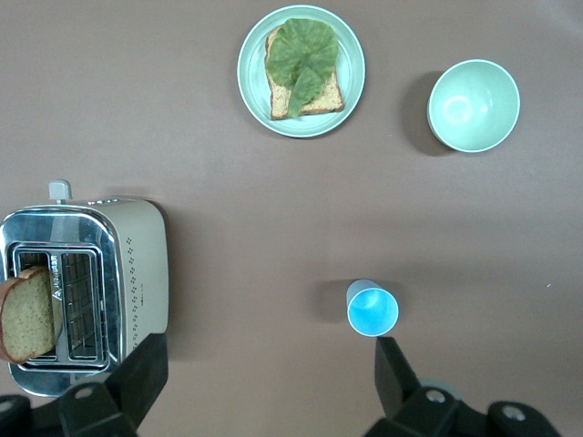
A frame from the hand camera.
Prompt: For someone standing across from the camera and looking straight back at it, is the toaster @ (x=102, y=248) to the right or left of the light-blue cup @ (x=373, y=309)?
Response: right

Prompt: Wiping the photo from its right edge toward its left edge, which gets reached sooner, the toaster @ (x=102, y=248) or the light-blue cup @ (x=373, y=309)?
Response: the light-blue cup

Prompt: Drag the green bowl @ (x=475, y=99) horizontally toward the nearest side edge of the frame. Which of its sides is at the back, right or left?
Response: left

